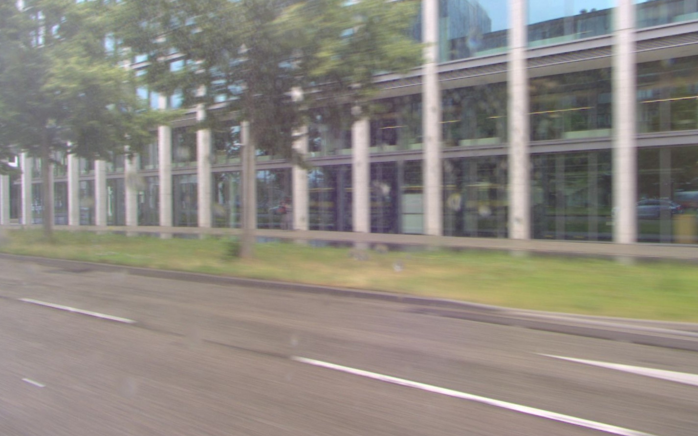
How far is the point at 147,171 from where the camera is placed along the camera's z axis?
116 ft

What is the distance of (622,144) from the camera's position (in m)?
16.8

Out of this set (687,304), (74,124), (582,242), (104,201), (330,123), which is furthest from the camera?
(104,201)

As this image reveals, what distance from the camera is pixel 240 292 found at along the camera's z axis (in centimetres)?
883

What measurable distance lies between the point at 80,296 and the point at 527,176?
17.6 m

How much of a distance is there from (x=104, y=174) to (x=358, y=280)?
32539 mm

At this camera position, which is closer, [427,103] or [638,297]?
[638,297]

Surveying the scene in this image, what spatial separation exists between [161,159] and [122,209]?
39.2 feet

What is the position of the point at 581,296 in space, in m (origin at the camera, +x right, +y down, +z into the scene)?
(3.67, 1.19, 7.51)

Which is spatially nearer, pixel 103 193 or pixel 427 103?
pixel 427 103

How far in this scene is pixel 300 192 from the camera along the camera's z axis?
2506 cm

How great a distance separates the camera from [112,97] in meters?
16.0

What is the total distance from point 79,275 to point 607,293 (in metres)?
10.8

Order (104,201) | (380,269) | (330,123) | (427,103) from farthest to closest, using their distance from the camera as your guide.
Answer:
(104,201) → (427,103) → (330,123) → (380,269)

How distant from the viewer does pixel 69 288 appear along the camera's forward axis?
29.5 feet

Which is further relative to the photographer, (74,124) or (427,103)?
(427,103)

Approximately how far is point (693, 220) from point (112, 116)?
21160 mm

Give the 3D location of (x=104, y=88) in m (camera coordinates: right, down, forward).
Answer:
(-7.91, -4.05, 15.63)

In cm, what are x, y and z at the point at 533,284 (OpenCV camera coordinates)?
(333, 116, 861)

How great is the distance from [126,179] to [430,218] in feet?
74.3

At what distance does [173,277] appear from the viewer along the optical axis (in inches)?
419

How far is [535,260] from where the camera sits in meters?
12.1

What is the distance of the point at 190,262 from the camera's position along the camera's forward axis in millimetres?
11323
